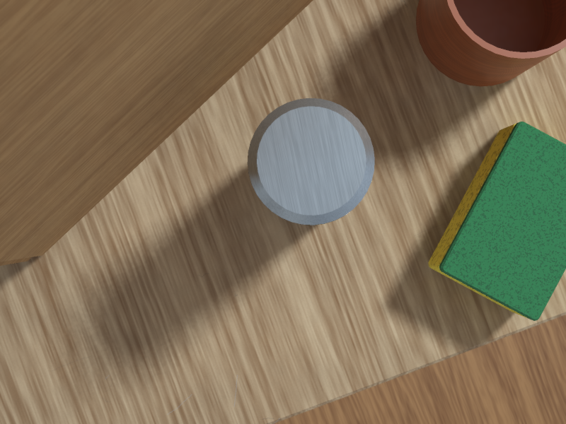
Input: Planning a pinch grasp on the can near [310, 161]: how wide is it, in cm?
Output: ~5.2 cm
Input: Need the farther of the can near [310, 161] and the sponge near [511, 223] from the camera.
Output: the sponge
